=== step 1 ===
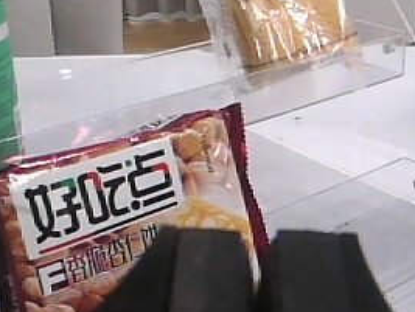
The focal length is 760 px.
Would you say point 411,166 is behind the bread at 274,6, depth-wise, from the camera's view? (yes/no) Yes
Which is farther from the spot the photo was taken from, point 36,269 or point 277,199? Point 277,199
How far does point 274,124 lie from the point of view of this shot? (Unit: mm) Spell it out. Seven hundred sixteen millimetres
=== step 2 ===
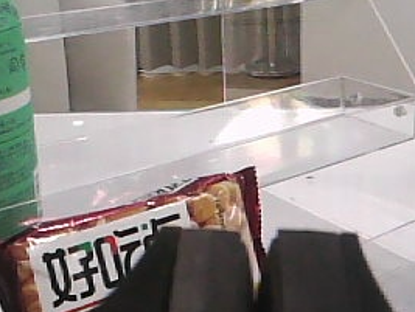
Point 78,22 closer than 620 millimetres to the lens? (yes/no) Yes
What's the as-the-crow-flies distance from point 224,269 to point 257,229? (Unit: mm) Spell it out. Three hundred three millimetres
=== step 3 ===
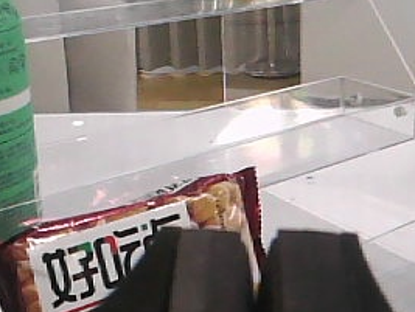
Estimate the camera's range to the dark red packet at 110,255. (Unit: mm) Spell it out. Three hundred fifty-seven millimetres
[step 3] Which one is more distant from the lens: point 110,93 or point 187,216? Point 110,93
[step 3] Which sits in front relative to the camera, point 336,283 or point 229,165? Point 336,283
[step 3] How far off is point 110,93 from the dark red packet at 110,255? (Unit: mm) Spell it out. One thousand three hundred thirty-seven millimetres
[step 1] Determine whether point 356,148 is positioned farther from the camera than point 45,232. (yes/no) Yes
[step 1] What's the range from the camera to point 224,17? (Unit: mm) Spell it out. Four hundred seventy-six millimetres
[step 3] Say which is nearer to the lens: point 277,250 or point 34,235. Point 277,250
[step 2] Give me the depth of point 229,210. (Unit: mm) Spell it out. Three hundred ninety-three millimetres
